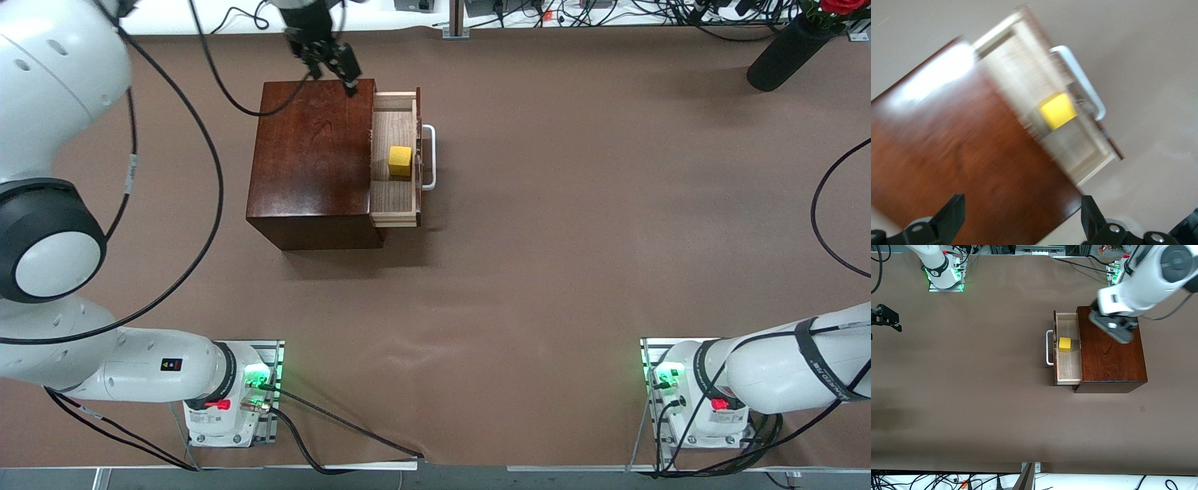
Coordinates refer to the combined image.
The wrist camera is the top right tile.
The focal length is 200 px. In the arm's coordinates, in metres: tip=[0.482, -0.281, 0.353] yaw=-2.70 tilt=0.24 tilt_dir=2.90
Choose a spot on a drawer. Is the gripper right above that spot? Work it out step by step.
Drawer: at (1019, 62)
Where the gripper would land: (1011, 143)
Gap right in the image ≈ 0.026 m
Gap up in the image ≈ 0.127 m
Image right, in the arm's axes = (cos(yaw), sin(yaw)) = (cos(-2.70), sin(-2.70)) = (-0.904, -0.427)
Image up, in the arm's axes = (-sin(yaw), cos(yaw)) = (0.427, -0.904)
Move = gap right × image right + gap up × image up = 0.026 × (-0.904, -0.427) + 0.127 × (0.427, -0.904) = (0.031, -0.126) m
New position = tip + move = (0.482, -0.281) + (0.031, -0.126) = (0.513, -0.407) m
Length of the move = √(0.031² + (-0.126)²) = 0.130 m
Lined up (within 0.02 m)? 0.130 ≥ 0.02, so no
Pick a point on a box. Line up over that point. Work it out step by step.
Box: at (963, 154)
Where the gripper would land: (1011, 143)
Gap right in the image ≈ -0.073 m
Gap up in the image ≈ -0.011 m
Image right, in the arm's axes = (cos(yaw), sin(yaw)) = (cos(-2.70), sin(-2.70)) = (-0.904, -0.427)
Image up, in the arm's axes = (-sin(yaw), cos(yaw)) = (0.427, -0.904)
Move = gap right × image right + gap up × image up = -0.073 × (-0.904, -0.427) + (-0.011) × (0.427, -0.904) = (0.061, 0.041) m
New position = tip + move = (0.482, -0.281) + (0.061, 0.041) = (0.543, -0.240) m
Length of the move = √(0.061² + 0.041²) = 0.073 m
Lined up before moving (within 0.02 m)? 0.073 ≥ 0.02, so no
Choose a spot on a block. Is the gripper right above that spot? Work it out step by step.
Block: at (1057, 111)
Where the gripper would land: (1011, 143)
Gap right in the image ≈ 0.088 m
Gap up in the image ≈ 0.038 m
Image right, in the arm's axes = (cos(yaw), sin(yaw)) = (cos(-2.70), sin(-2.70)) = (-0.904, -0.427)
Image up, in the arm's axes = (-sin(yaw), cos(yaw)) = (0.427, -0.904)
Move = gap right × image right + gap up × image up = 0.088 × (-0.904, -0.427) + 0.038 × (0.427, -0.904) = (-0.063, -0.072) m
New position = tip + move = (0.482, -0.281) + (-0.063, -0.072) = (0.419, -0.353) m
Length of the move = √((-0.063)² + (-0.072)²) = 0.096 m
Lined up (within 0.02 m)? 0.096 ≥ 0.02, so no
